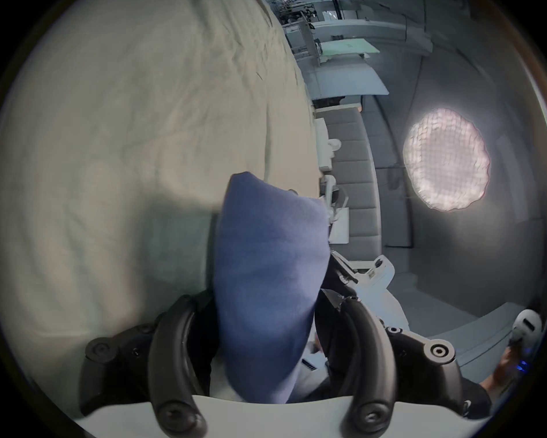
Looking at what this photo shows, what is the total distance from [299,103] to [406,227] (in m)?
5.413

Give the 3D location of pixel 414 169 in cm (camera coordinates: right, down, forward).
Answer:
(121.7, -42.9, 103.4)

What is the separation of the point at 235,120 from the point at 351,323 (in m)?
0.162

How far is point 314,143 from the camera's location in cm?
72.9

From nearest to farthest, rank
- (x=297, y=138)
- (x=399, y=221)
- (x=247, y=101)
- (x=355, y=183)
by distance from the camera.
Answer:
(x=247, y=101), (x=297, y=138), (x=355, y=183), (x=399, y=221)

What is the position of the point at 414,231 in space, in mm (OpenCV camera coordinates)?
(4369, 389, 3850)

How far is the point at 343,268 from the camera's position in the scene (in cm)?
18.8

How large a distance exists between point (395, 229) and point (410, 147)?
164.23 inches

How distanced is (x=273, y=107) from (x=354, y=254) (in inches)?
35.64

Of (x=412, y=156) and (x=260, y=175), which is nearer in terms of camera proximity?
(x=260, y=175)

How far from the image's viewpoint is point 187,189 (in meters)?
0.081

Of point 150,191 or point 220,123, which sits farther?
point 220,123

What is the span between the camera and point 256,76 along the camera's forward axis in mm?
158

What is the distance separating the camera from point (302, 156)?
404 millimetres

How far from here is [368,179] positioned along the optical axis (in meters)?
0.903

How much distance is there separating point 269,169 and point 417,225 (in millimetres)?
5746

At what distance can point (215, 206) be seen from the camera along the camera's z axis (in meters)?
0.104

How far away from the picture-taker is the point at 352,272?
18.9 cm

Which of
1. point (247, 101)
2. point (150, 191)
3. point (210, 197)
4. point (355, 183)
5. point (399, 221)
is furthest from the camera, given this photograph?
point (399, 221)

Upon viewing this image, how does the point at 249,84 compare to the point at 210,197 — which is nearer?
the point at 210,197

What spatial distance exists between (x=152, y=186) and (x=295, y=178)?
28.8 cm

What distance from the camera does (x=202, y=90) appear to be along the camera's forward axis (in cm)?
8.1

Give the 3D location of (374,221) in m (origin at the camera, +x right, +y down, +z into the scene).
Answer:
(0.604, 0.012, 0.859)
